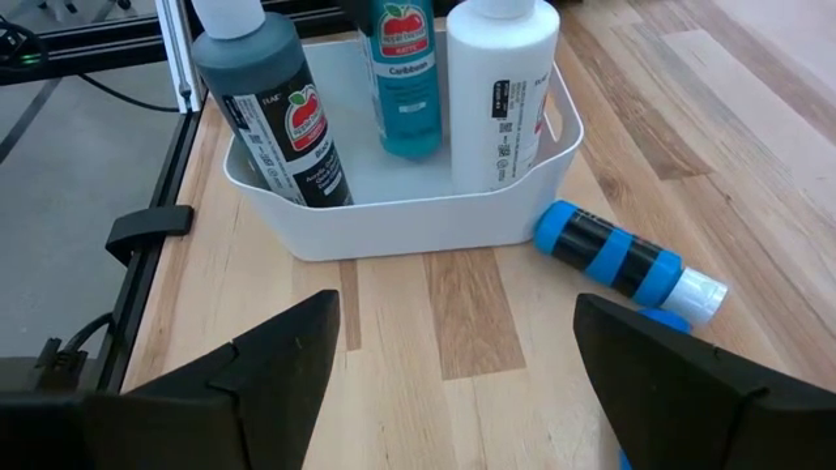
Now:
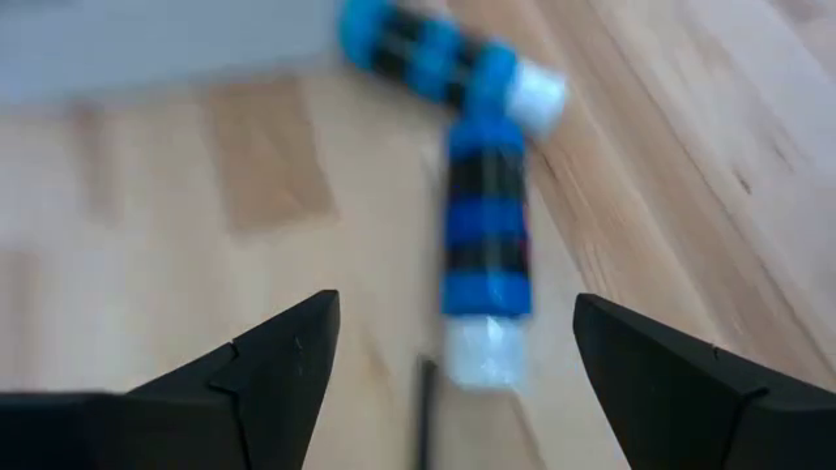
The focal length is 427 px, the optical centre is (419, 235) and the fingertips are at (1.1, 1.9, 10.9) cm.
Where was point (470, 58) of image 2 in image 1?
[645, 260]
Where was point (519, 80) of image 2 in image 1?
[681, 280]
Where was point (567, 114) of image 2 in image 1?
[723, 311]
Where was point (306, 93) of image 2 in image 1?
[498, 266]
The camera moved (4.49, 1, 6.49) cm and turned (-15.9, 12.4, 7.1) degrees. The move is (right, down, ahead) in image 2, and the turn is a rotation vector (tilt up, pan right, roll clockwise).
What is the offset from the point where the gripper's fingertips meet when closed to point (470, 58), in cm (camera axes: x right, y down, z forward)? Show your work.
In image 1: (645, 260)
Lens distortion: small
Without the rotation = (645, 260) rotated by (15.9, -12.4, -7.1) degrees = (536, 121)
Parallax in x = 536 - 470 = 66 px
Pixels from centre = 536 - 419 = 117 px
Depth = (focal length × move right - pixels from centre × move ahead) / parallax = (427 × 4.49 - 117 × 6.49) / 66 = (1917.23 - 759.33) / 66 = 1157.9 / 66 = 17.5 cm
Right of the camera = (x - centre x) × depth / focal length = (470 - 419) × 17.5 / 427 = 2.1 cm
Down from the camera = (y - centre y) × depth / focal length = (58 - 235) × 17.5 / 427 = -7.3 cm
Offset = (right, down, depth) - fingertips = (2.1, -7.3, 17.5) - (1.1, 1.9, 10.9) = (1.0, -9.2, 6.6) cm
Would closing now pinch that exact spot? no
